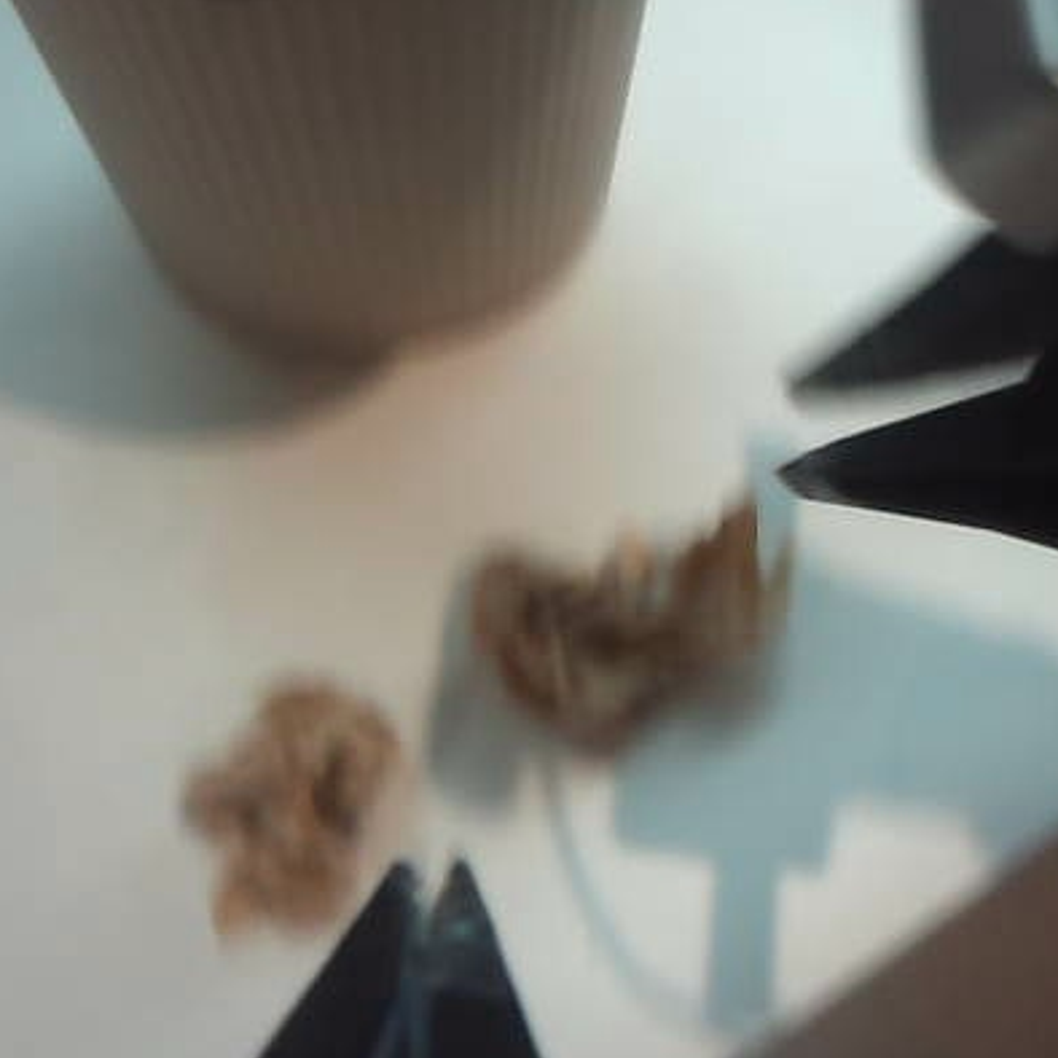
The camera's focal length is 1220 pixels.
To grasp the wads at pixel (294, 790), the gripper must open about 5.4 cm.
